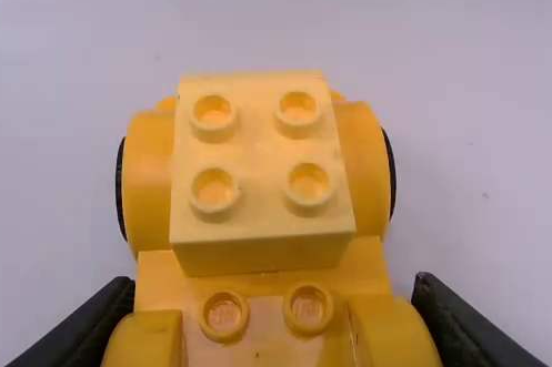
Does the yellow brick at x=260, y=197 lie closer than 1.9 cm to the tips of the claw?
no
